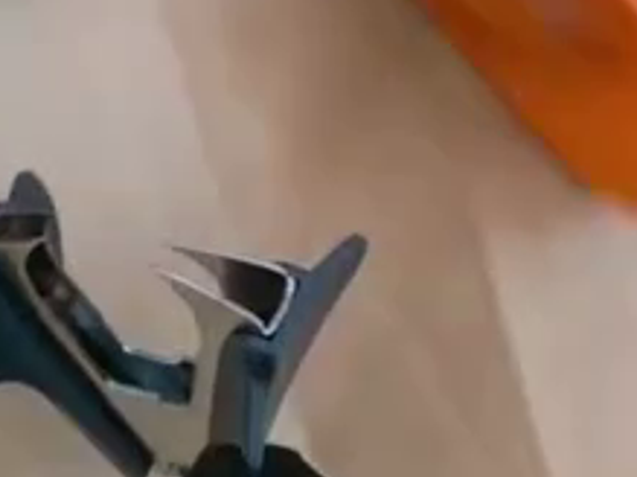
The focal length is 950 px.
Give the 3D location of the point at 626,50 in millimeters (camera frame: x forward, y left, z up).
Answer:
(148, -43, 27)

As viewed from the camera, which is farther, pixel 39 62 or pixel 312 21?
pixel 312 21

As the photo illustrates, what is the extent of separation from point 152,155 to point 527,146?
0.077 metres

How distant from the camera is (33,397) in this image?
0.150m

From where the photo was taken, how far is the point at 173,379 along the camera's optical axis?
0.138m

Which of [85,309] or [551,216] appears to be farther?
[551,216]

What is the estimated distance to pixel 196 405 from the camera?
5.19 inches

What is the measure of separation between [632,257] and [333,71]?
0.249 feet

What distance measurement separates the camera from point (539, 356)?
0.195 m

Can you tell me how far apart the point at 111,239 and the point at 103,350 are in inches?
1.08

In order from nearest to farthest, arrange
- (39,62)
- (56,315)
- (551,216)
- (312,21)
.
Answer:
(56,315)
(39,62)
(312,21)
(551,216)

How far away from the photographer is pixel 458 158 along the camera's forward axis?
189 mm

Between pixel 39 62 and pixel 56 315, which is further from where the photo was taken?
pixel 39 62

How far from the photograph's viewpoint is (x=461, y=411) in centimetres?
18.7

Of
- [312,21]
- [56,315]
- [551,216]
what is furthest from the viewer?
[551,216]

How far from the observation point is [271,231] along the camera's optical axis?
0.171 m

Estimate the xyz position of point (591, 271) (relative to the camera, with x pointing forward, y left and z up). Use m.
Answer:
(0.202, -0.054, -0.007)

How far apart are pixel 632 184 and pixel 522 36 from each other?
0.038 m

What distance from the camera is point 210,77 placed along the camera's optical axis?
16.8cm

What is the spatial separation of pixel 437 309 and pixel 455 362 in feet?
0.036

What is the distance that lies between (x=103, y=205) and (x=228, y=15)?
0.041 metres

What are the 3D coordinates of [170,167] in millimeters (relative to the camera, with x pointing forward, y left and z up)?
(164, 26, 12)

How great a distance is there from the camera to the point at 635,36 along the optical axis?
0.469 feet
